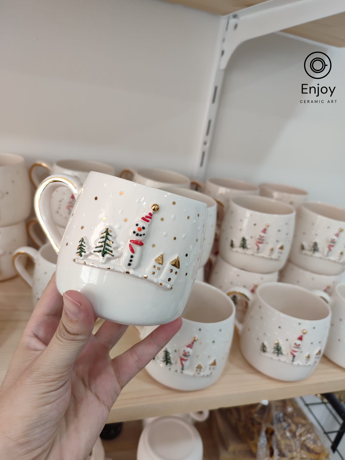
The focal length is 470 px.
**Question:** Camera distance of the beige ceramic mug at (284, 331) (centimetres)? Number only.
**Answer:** 45.8

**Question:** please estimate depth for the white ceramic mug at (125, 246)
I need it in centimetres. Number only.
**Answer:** 30.7

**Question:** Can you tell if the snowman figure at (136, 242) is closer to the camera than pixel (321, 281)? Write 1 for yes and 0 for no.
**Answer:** 1

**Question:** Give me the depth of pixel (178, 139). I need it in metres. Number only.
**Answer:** 0.642

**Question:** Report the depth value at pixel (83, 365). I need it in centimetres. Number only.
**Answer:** 41.9

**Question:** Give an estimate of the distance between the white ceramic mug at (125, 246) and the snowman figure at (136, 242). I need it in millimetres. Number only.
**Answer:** 7

